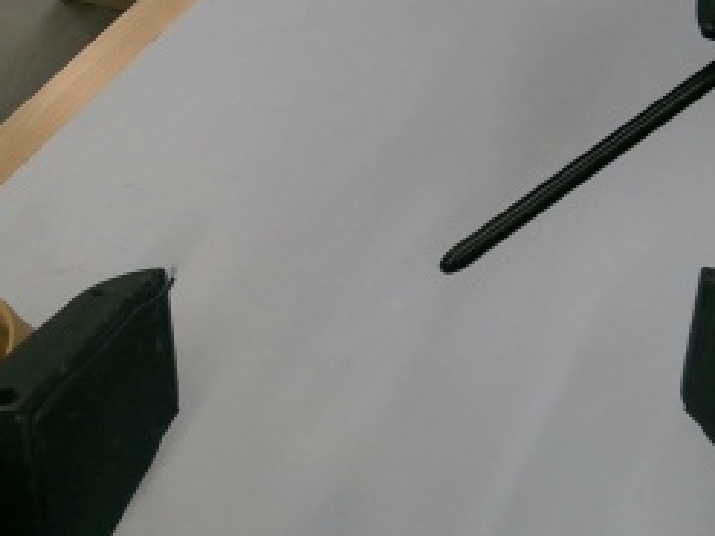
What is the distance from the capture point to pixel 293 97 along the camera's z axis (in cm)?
36.7

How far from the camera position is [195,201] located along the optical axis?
33.7 centimetres

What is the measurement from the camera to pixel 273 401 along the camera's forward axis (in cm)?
25.7

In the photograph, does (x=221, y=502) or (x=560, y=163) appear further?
(x=560, y=163)

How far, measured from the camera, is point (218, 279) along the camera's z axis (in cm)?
30.2

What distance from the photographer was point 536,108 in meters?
0.311

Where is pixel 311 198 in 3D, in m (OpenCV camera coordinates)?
(-0.023, -0.035, 0.316)

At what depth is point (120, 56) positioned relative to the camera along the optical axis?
48.2 centimetres

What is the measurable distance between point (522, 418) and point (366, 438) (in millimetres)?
58

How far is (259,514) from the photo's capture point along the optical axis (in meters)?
0.231

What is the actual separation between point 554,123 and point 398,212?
0.290 feet

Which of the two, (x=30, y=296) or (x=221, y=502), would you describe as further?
(x=30, y=296)

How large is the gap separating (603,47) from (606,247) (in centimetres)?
12.7

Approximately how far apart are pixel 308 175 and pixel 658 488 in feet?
0.694

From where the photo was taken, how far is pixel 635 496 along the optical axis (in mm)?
202

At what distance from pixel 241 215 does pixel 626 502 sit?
0.215m

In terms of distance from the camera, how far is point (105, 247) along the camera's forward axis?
33.5cm

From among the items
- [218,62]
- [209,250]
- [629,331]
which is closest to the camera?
[629,331]

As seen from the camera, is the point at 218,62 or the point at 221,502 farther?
the point at 218,62

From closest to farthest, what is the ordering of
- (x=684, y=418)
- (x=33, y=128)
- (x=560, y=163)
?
1. (x=684, y=418)
2. (x=560, y=163)
3. (x=33, y=128)

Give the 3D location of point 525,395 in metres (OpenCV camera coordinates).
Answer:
(0.062, 0.047, 0.230)

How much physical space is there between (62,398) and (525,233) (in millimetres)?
230

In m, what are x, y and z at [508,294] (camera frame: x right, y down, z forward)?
(0.061, 0.011, 0.256)
